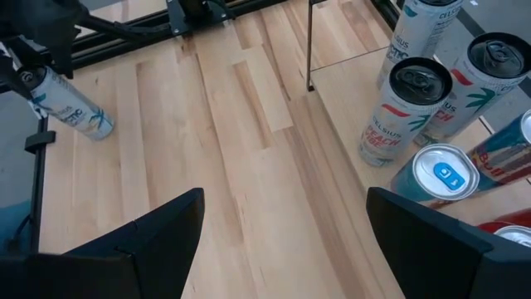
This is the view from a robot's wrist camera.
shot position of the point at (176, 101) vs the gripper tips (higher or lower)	Higher.
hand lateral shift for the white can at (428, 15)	6.7 in right.
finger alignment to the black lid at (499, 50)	8.2 in right and 2.2 in up.
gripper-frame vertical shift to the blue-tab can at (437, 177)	1.9 in down.
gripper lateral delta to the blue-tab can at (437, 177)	5.6 in right.
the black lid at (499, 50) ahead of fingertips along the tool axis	6.8 in.
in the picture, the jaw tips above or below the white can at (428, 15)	Below.
